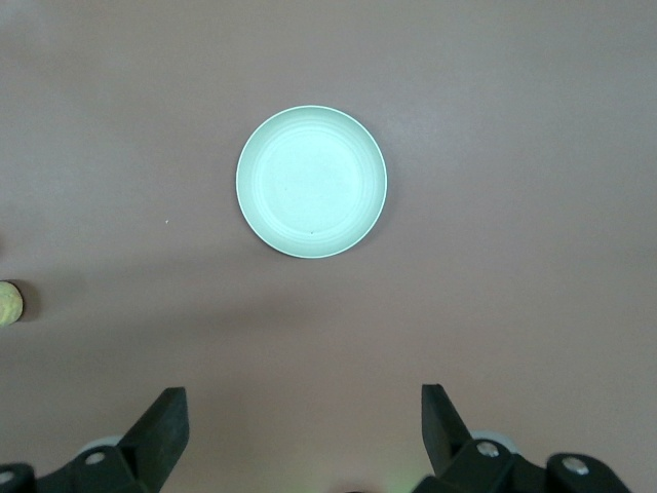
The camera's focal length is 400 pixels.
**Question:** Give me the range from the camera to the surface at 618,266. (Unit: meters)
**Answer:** I'd estimate 0.641 m.

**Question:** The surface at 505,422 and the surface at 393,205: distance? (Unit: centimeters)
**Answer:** Just about 42.5 cm.

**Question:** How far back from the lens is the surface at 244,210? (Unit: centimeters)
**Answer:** Somewhere near 59.8 cm.

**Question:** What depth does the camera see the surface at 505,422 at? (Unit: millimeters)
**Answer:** 682 mm or so.

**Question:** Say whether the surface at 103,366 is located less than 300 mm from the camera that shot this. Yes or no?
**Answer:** No

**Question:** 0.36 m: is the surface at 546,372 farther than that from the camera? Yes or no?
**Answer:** Yes

